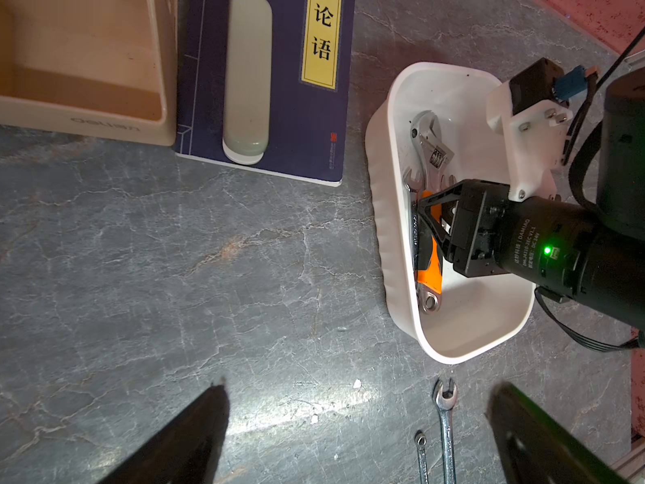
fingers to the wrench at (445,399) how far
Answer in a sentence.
It's 268 mm.

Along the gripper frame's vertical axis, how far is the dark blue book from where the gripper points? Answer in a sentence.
It's 139 mm up.

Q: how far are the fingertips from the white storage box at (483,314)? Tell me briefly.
258 mm in a straight line.

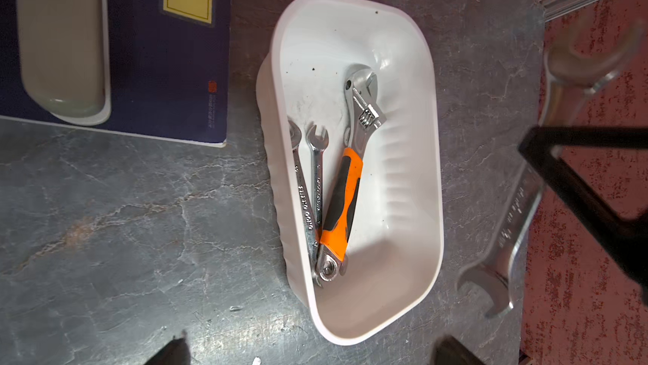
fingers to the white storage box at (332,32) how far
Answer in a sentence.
It's 219 mm.

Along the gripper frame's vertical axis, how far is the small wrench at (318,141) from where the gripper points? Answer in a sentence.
It's 28 mm up.

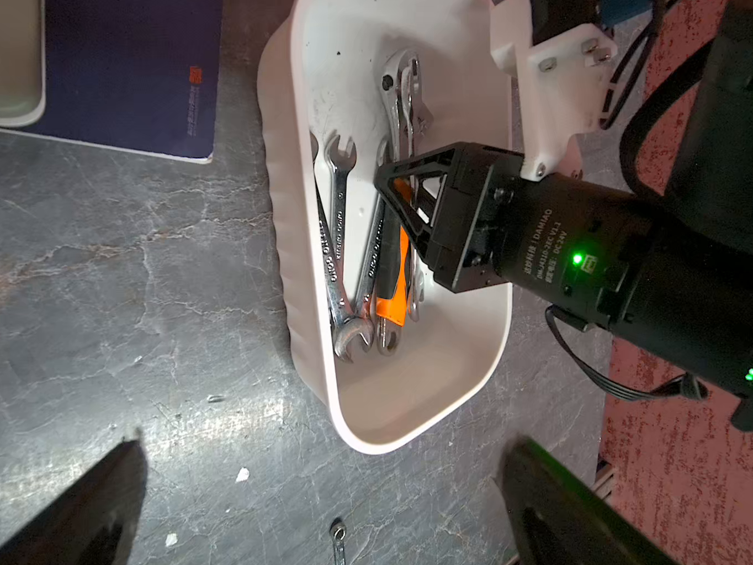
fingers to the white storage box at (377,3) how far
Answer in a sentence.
It's 219 mm.

